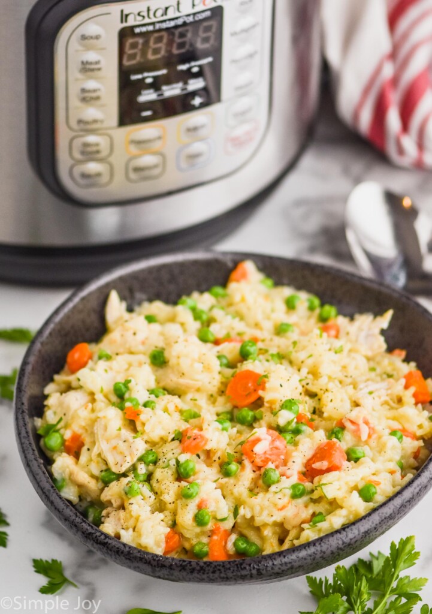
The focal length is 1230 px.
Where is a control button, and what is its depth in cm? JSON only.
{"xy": [91, 147], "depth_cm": 69.3}
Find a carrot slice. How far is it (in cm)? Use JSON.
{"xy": [269, 454], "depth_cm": 59.8}
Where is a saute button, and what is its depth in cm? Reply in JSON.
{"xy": [91, 174], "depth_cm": 70.4}
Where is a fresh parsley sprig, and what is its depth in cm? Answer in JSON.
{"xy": [51, 575], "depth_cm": 61.2}
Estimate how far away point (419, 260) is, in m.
0.78
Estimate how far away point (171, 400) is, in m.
0.62
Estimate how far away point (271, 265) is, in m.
0.71
